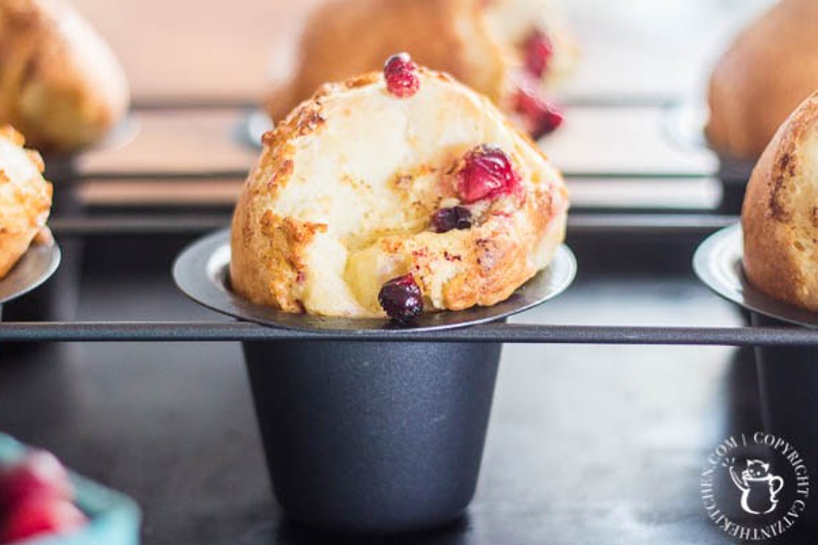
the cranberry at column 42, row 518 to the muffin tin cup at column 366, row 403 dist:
144 millimeters
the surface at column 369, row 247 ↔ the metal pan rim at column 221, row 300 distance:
38 millimeters
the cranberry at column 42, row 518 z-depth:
384 millimeters
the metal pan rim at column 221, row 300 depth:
516 millimeters
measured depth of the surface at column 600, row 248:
719 millimeters
